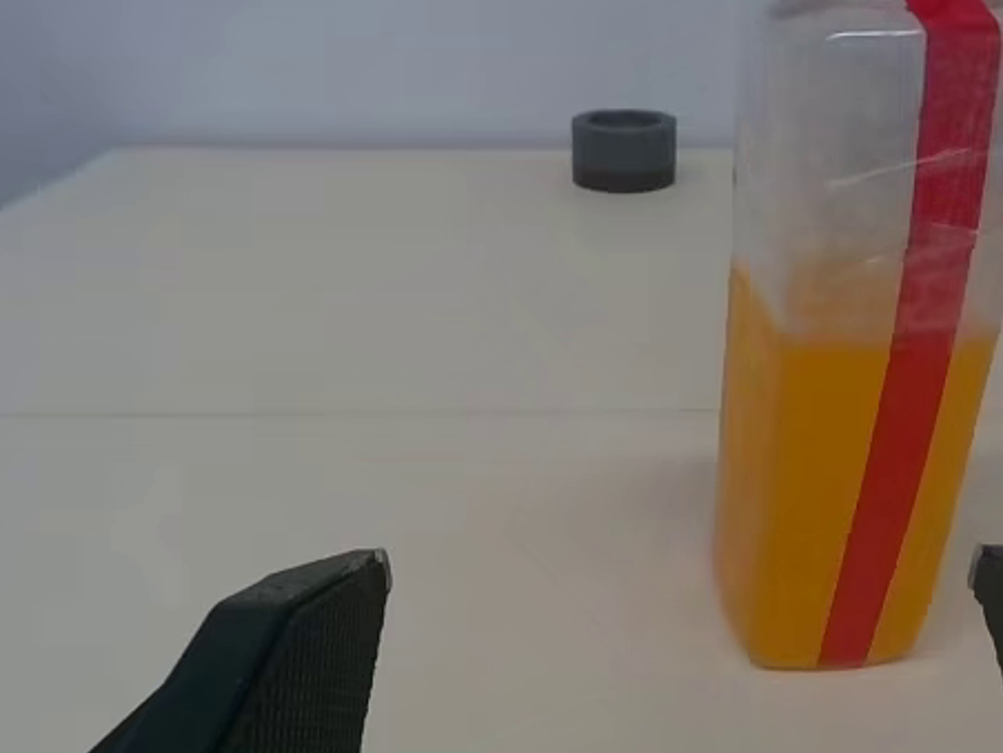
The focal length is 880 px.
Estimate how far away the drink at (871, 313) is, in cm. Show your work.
Physical size ~ 5.3 cm
Opposite edges: (728, 284), (998, 340)
Size in the image = sqrt((998 - 728)**2 + (340 - 284)**2) = 276 px
Distance = focal length * physical size / size in the image = 880 * 5.3 / 276 = 16.9 cm
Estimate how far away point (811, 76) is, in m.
0.138
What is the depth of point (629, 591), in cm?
22.3
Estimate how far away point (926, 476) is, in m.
0.172
